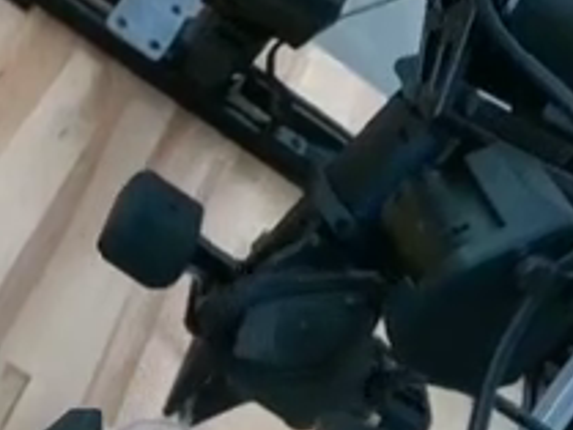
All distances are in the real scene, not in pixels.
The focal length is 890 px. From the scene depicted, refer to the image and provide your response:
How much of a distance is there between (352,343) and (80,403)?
0.214m

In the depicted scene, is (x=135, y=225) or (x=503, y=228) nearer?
(x=503, y=228)

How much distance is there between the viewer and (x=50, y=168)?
1.956 feet

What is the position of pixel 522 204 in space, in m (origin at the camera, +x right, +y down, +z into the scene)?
(0.077, -0.003, 0.318)

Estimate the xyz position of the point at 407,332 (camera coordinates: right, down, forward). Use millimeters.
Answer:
(42, 43, 327)

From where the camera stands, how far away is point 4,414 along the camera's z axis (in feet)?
1.568

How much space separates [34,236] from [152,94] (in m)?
0.188

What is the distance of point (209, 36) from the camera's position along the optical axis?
671mm

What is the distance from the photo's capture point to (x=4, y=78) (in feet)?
2.028

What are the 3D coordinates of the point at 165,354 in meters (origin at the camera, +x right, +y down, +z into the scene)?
(-0.079, 0.091, 0.570)

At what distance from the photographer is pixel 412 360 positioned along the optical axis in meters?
0.335

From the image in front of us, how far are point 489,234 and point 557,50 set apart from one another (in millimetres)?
81

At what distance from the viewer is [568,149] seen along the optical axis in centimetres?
34.1

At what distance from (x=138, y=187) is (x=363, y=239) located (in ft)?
0.362

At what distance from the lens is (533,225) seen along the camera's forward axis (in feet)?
1.028

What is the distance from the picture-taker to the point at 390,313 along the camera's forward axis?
331 millimetres

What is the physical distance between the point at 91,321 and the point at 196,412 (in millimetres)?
124

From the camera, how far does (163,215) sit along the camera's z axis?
0.407 meters

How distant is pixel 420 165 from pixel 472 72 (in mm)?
38
